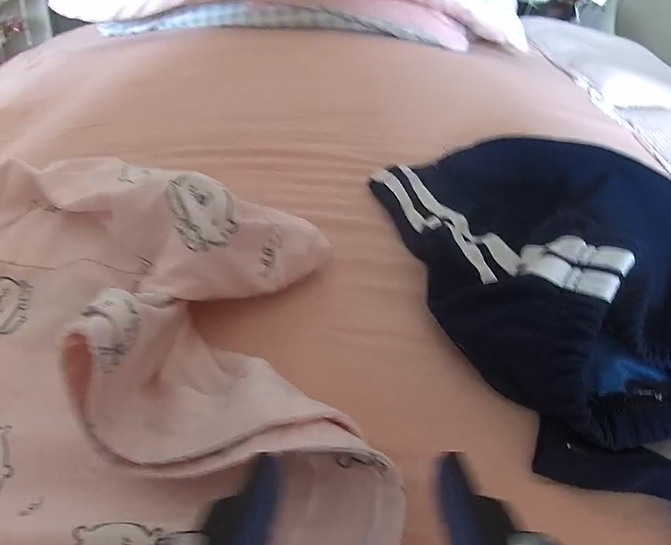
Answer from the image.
- Which is closer to the camera if you compare the spot at pixel (561, 48) and the spot at pixel (66, 91)?
= spot at pixel (66, 91)
- Quick one: depth of the spot at pixel (353, 139) (cm)? Just the number.
= 34.7
- Give me the direct distance from the spot at pixel (172, 33) to the spot at pixel (449, 295). Use cm. Just the number.
= 83.4
- Which sits in front relative to the camera, the spot at pixel (449, 295) or the spot at pixel (160, 75)?
= spot at pixel (449, 295)
- Estimate the true distance between the spot at pixel (66, 91) and the spot at pixel (353, 139). Use cm. Just the number.
= 48.6
- does the spot at pixel (172, 33) sit further than 40 cm away from the lens
= yes
